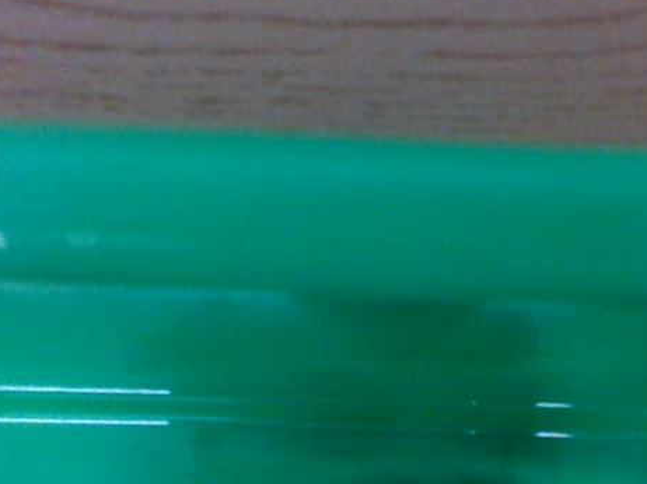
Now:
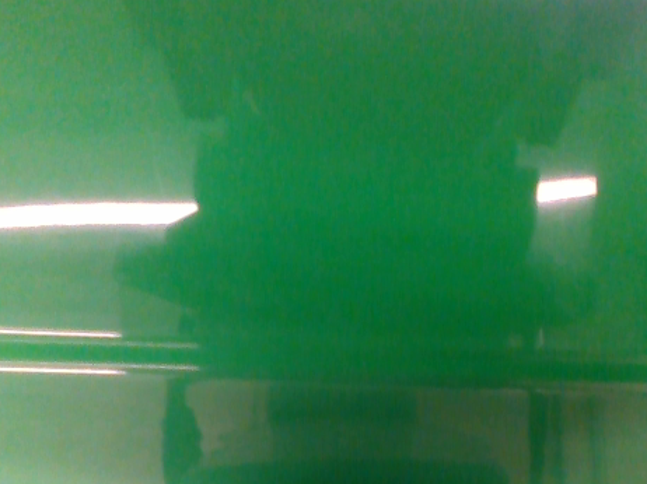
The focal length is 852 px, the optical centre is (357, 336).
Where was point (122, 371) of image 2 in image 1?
[168, 420]
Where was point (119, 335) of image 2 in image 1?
[166, 390]
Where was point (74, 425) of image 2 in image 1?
[128, 466]
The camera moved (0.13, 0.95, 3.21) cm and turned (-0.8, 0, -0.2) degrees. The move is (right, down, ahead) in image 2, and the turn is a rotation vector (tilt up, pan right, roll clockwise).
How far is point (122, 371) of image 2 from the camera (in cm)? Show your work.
In image 1: (168, 420)
Lens distortion: small
Corrected for the turn = (168, 420) rotated by (0.8, 0, 0.2) degrees = (168, 407)
Parallax in x = 168 - 122 = 46 px
Pixels from centre = 168 - 357 = -189 px
Depth = (focal length × move right - pixels from centre × move ahead) / parallax = (852 × 0.13 - (-189) × 3.21) / 46 = (110.76 - (-606.69)) / 46 = 717.45 / 46 = 15.6 cm
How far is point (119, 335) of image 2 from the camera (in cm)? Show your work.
In image 1: (166, 390)
Lens distortion: small
Corrected for the turn = (166, 390) rotated by (0.8, 0, 0.2) degrees = (166, 377)
Parallax in x = 166 - 119 = 47 px
Pixels from centre = 166 - 357 = -191 px
Depth = (focal length × move right - pixels from centre × move ahead) / parallax = (852 × 0.13 - (-191) × 3.21) / 47 = (110.76 - (-613.11)) / 47 = 723.87 / 47 = 15.4 cm
